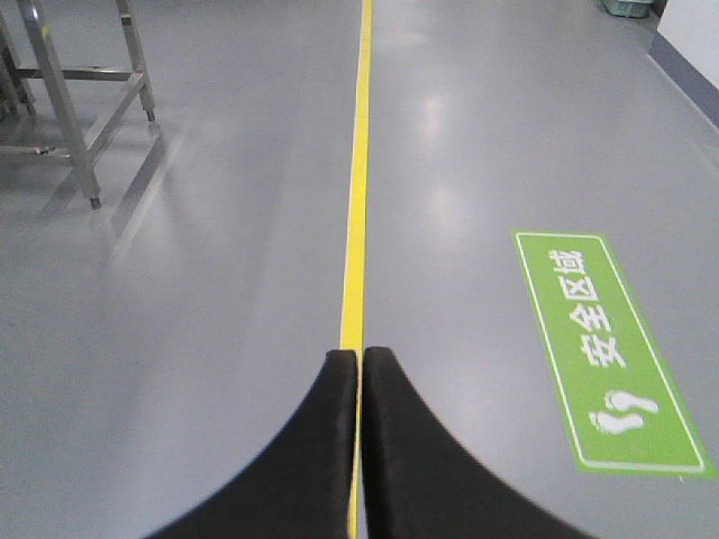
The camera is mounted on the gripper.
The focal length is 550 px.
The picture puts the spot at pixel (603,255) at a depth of 174 centimeters.
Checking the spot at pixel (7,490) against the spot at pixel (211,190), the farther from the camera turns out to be the spot at pixel (211,190).
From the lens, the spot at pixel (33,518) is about 100 centimeters away.
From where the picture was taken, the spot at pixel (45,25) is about 144 centimeters away.
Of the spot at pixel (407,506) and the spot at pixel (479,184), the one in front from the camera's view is the spot at pixel (407,506).
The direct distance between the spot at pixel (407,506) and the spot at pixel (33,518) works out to 120 centimeters.
